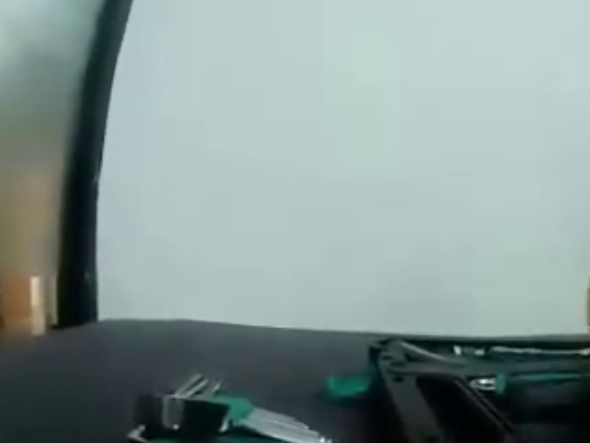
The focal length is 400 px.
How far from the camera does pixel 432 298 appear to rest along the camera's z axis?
601mm

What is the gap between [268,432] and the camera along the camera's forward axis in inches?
8.39

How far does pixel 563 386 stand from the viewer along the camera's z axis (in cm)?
20.0

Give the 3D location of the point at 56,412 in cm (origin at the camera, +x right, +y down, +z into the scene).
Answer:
(-16.9, 12.4, 21.5)

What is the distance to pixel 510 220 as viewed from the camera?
598mm

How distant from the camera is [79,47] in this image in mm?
637

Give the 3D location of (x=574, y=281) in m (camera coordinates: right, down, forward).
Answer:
(0.498, 0.084, 0.572)

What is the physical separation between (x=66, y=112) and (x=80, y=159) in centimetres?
9.7

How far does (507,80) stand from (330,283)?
1.626ft

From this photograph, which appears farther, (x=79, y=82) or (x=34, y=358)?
(x=79, y=82)

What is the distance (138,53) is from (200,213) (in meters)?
0.369

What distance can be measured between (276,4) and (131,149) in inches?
15.15

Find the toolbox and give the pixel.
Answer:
[442,408]

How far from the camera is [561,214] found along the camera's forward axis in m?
0.588

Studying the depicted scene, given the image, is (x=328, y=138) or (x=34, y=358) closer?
(x=34, y=358)

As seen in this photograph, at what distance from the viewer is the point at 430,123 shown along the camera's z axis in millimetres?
629

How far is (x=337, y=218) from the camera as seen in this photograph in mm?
629

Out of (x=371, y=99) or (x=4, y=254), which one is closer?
(x=4, y=254)
